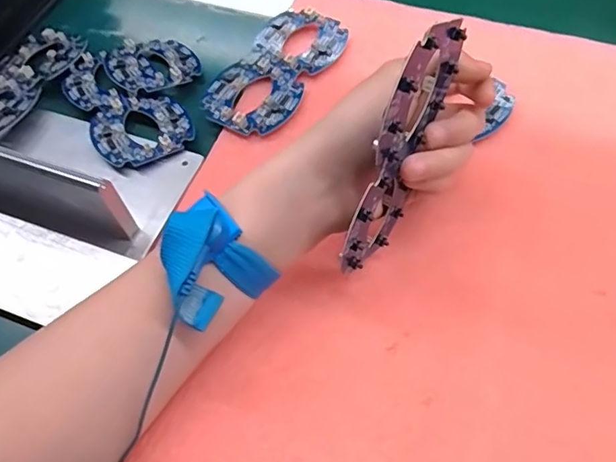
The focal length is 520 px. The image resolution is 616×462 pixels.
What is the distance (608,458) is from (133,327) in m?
0.23

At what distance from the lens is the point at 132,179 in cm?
34.9

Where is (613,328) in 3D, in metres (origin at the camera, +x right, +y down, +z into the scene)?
(0.167, 0.053, 0.280)

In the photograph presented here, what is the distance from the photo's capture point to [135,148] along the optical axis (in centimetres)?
34.9

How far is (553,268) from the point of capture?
0.30m

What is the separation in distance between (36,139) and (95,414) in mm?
222

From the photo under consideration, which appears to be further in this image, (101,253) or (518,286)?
(101,253)

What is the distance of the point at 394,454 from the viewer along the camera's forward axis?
9.81 inches

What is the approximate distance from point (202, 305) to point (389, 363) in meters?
0.11

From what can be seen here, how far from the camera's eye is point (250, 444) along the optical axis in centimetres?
25.6

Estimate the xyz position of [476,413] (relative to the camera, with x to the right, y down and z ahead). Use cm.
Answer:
(8.5, 9.2, 25.8)

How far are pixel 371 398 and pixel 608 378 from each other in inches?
4.87

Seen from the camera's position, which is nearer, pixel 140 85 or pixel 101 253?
pixel 101 253

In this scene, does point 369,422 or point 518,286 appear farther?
point 518,286

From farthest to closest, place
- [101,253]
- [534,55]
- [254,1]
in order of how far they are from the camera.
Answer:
[254,1] > [534,55] > [101,253]

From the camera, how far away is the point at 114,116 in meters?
0.37

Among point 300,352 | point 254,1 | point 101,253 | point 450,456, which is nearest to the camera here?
point 450,456

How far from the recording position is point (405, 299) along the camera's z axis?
0.29m

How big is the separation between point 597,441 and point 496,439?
1.96 inches

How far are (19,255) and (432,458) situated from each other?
0.861ft

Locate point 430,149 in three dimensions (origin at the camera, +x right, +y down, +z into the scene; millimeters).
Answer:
(61, -41, 261)

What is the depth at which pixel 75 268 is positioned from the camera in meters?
0.31

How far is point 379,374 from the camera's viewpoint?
0.27 meters
